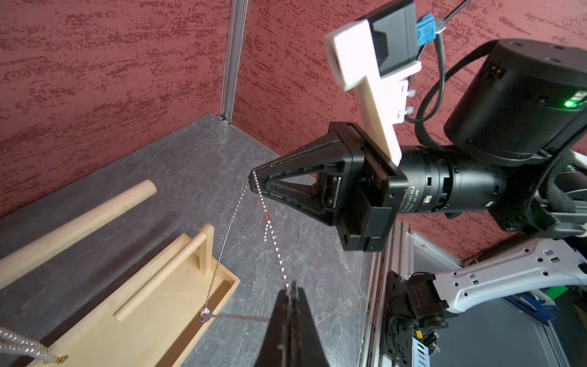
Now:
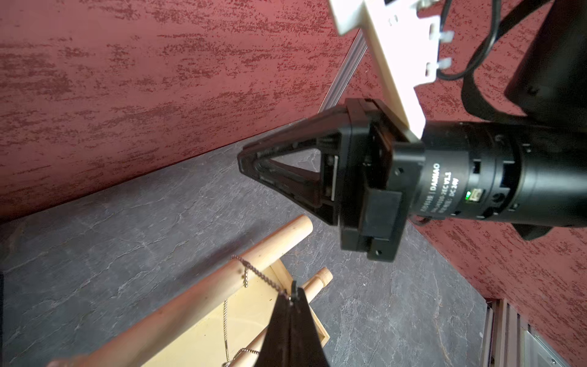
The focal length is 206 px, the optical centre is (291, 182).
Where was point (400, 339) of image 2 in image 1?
[308, 267]
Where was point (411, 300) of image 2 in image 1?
[317, 236]
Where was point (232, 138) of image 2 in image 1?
[129, 148]
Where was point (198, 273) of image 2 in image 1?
[110, 271]
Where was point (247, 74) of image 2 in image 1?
[119, 85]
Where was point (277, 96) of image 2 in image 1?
[165, 99]
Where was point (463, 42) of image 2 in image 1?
[305, 28]
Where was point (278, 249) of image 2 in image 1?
[118, 204]
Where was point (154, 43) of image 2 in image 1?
out of view
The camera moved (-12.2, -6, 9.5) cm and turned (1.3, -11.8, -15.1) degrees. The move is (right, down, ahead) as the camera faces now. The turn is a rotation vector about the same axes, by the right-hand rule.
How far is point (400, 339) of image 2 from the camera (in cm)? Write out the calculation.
Same point in image 1: (308, 267)
Lens distortion: small, but non-square pixels can throw off triangulation
Depth: about 40.2 cm
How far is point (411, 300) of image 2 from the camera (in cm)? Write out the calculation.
Same point in image 1: (317, 236)
Lens distortion: small, but non-square pixels can throw off triangulation
Depth: about 46.3 cm
